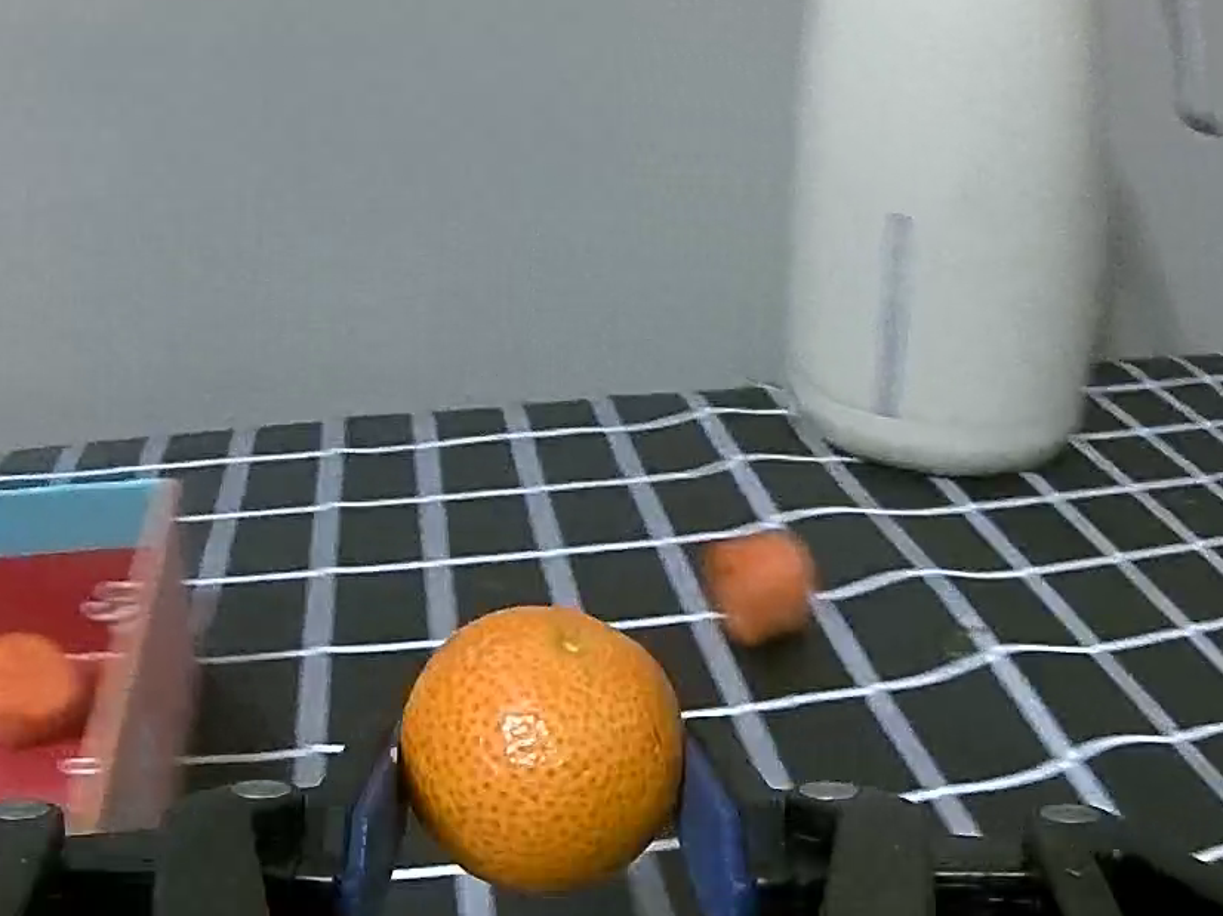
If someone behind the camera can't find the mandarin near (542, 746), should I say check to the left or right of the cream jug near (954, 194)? Left
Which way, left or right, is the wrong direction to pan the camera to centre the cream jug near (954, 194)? Left
